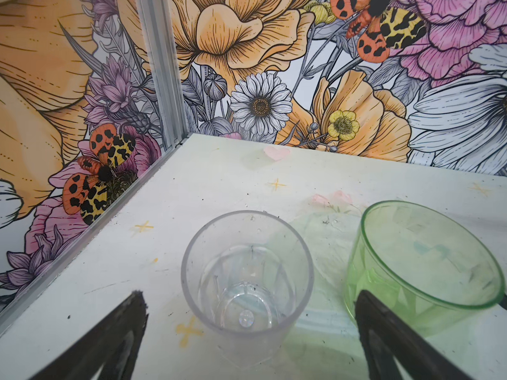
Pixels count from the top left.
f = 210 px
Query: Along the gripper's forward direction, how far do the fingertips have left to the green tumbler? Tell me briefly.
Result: Around 52 millimeters to go.
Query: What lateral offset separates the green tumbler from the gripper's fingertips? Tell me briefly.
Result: It's 157 millimeters right.
